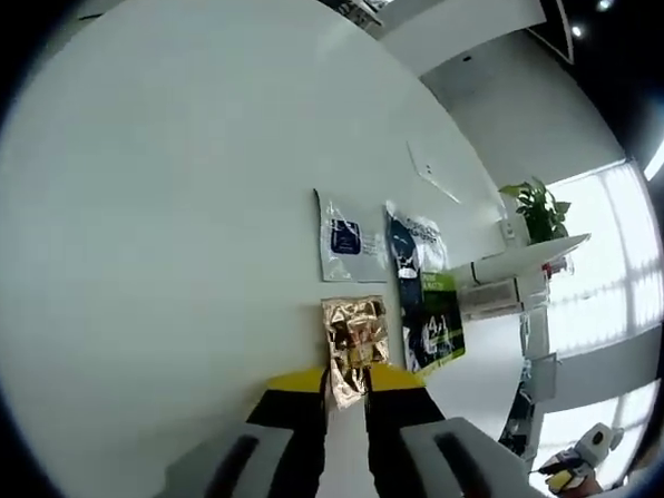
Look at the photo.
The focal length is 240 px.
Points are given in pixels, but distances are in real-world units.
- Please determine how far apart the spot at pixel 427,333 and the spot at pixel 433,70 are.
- 3.654 m
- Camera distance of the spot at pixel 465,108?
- 2.150 m
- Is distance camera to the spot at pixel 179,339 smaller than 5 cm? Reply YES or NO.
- NO
